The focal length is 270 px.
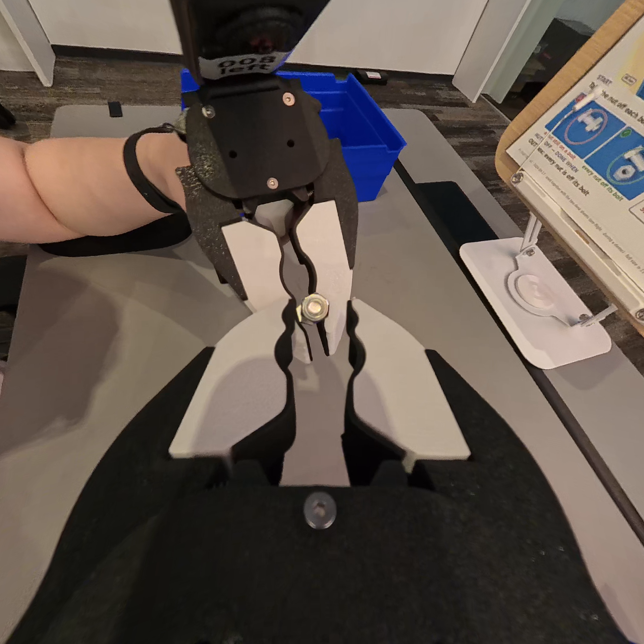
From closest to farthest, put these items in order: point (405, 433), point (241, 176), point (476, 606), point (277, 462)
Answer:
point (476, 606), point (405, 433), point (241, 176), point (277, 462)

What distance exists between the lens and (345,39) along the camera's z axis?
2.245 m

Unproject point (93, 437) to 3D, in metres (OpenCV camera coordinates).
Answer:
(-0.214, 0.108, 0.253)

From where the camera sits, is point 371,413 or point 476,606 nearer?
point 476,606

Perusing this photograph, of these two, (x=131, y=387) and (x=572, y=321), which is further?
(x=572, y=321)

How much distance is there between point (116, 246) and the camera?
34.6cm

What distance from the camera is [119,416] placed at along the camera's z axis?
10.41 inches

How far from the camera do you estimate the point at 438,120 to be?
232.9cm

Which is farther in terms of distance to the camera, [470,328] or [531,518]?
[470,328]

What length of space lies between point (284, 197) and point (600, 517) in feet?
1.457

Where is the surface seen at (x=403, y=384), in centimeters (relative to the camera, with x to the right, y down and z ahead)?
(2.4, 1.9, 8.0)

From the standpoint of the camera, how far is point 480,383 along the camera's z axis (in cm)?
34.2

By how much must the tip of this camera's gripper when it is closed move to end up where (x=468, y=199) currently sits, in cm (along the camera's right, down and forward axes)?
(28.6, -22.9, 38.5)

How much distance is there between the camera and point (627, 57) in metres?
0.259

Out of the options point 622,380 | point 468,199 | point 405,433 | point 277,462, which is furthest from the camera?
point 468,199

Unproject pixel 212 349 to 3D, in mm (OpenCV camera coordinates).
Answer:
(-37, 9, 91)

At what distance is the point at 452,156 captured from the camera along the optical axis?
59.4 cm

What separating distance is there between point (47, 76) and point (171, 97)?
2.221ft

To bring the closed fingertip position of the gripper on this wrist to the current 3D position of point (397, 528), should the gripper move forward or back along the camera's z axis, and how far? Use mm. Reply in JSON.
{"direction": "back", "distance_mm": 96}

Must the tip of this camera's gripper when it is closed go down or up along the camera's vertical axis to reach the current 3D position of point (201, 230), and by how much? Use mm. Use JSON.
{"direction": "up", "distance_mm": 37}

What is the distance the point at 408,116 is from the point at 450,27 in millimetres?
2902

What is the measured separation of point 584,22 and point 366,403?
4703 millimetres

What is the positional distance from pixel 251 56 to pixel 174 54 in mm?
2885

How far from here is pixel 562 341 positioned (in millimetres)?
390

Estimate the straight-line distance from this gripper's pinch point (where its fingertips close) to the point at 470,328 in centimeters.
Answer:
31.8

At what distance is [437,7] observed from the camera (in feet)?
7.405

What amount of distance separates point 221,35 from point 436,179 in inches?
22.24
